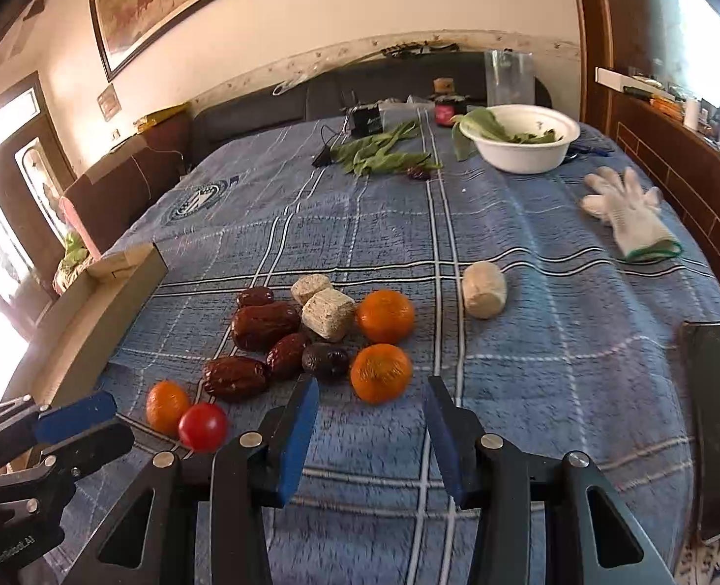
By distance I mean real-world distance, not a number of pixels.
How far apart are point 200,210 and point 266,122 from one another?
1.13 metres

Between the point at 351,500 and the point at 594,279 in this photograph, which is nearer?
the point at 351,500

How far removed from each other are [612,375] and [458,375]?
98mm

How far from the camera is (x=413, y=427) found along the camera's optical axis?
0.14 m

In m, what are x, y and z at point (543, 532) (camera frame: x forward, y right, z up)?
(0.084, 0.083, -0.108)

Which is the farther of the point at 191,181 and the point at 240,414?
the point at 191,181

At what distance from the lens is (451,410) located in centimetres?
9.0

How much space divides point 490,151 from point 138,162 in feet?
5.78

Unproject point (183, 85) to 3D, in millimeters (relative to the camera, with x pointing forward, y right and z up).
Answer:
(1373, -1155, 1365)

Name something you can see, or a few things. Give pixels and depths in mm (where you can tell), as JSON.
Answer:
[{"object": "beige roll", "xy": [483, 289], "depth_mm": 168}, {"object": "blue checked tablecloth", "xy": [545, 359], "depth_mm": 148}, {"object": "white glove", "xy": [628, 211]}]

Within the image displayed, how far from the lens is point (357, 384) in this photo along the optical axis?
0.15 m

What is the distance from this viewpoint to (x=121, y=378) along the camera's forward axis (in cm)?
20.4

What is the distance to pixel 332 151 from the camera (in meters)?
0.40

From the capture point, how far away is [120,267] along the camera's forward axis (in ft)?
1.03

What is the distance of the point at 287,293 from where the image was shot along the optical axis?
0.769 ft

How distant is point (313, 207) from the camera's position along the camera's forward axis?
0.30m

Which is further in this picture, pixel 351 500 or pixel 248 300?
pixel 248 300

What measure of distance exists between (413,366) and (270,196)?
1.009ft
